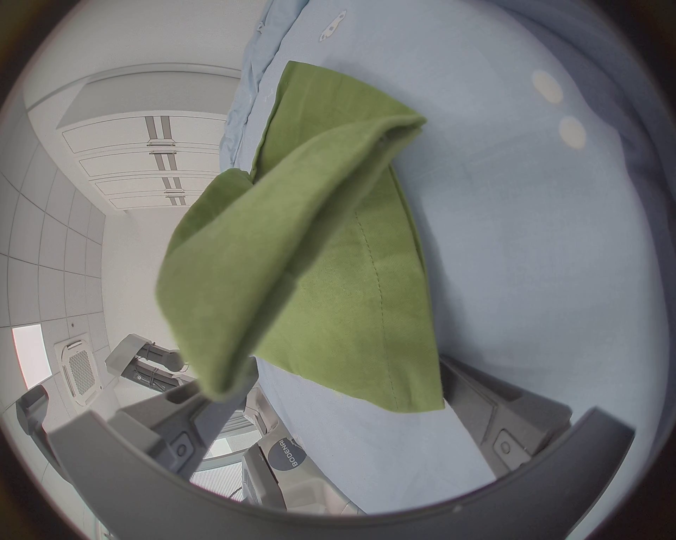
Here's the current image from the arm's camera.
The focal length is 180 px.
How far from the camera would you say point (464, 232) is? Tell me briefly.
The camera sees point (464, 232) at a depth of 5.7 cm.
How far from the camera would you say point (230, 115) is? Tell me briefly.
The camera sees point (230, 115) at a depth of 51.5 cm.
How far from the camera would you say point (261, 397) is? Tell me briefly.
The camera sees point (261, 397) at a depth of 43.0 cm.
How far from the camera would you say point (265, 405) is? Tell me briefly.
The camera sees point (265, 405) at a depth of 39.3 cm.
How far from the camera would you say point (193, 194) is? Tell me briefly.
The camera sees point (193, 194) at a depth of 168.8 cm.
